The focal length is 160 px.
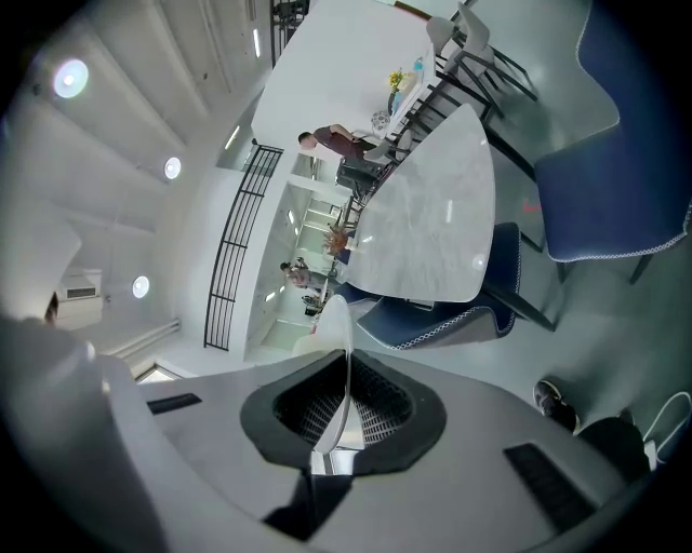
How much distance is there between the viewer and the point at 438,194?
412mm

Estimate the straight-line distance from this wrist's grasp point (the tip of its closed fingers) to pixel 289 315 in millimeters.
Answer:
7758

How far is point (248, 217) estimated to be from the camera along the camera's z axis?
3971 mm

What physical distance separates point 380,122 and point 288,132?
229.1 centimetres

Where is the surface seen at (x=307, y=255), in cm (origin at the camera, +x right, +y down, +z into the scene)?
(-168.3, -63.4, 677.1)

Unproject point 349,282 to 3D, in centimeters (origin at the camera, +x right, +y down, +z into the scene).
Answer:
(1.6, 8.4, 113.8)

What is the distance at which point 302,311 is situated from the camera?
7.278m

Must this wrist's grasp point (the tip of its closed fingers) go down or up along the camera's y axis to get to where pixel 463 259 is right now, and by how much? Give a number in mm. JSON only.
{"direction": "up", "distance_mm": 75}

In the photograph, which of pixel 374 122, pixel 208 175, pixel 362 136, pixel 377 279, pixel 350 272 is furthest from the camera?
pixel 208 175

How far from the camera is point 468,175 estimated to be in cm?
30.3

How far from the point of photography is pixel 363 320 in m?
0.545

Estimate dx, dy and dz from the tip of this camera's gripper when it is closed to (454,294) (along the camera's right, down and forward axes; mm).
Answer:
(225, -4, 190)

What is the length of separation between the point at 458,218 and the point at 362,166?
11.784 feet

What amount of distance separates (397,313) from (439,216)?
0.319m

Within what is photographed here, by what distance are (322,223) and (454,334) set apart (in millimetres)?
7019

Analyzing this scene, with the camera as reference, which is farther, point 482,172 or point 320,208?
point 320,208

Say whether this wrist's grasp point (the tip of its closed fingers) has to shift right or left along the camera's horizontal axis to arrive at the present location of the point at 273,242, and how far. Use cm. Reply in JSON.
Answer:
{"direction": "left", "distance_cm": 216.4}

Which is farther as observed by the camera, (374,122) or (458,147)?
(374,122)

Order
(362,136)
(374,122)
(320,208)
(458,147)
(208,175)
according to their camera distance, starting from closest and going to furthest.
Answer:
1. (458,147)
2. (374,122)
3. (362,136)
4. (208,175)
5. (320,208)

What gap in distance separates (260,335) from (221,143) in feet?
21.298

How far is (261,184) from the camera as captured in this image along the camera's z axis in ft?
13.206

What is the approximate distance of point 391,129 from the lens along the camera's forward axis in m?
1.081

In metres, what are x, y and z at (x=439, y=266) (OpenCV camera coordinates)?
(0.219, -0.010, 0.359)

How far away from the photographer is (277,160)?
13.438 feet

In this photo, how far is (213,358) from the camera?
133.55 inches

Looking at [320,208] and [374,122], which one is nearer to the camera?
[374,122]

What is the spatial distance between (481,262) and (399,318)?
28.1cm
